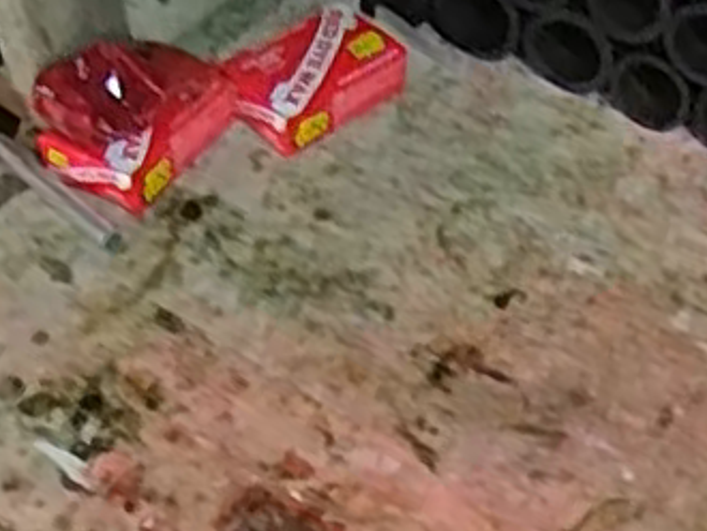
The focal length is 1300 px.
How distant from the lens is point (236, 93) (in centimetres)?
72.2

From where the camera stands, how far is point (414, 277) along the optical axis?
649 mm

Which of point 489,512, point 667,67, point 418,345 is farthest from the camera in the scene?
point 667,67

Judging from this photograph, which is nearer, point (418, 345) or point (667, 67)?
point (418, 345)

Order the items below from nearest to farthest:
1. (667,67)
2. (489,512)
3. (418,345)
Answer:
1. (489,512)
2. (418,345)
3. (667,67)

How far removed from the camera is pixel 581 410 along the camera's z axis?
595mm

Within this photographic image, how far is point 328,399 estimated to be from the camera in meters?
0.597

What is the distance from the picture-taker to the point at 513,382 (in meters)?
0.604

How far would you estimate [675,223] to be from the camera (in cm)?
67.6

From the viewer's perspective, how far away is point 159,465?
57.5 centimetres

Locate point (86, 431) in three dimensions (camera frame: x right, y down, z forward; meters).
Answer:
(-0.120, 0.075, 0.591)

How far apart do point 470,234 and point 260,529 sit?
19.9cm

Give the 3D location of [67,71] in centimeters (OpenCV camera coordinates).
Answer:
(-14.5, -9.8, 66.0)

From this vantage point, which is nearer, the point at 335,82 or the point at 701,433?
the point at 701,433

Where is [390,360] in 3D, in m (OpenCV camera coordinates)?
(0.018, 0.045, 0.611)

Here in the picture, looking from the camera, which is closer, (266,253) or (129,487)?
(129,487)

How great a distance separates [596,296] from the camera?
2.106 feet

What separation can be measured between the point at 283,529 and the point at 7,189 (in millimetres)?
258

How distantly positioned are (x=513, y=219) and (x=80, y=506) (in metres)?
0.263

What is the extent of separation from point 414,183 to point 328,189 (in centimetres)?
4.6

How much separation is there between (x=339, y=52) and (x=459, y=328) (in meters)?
0.191

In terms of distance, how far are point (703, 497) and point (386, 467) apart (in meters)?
0.139

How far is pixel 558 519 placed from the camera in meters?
0.557
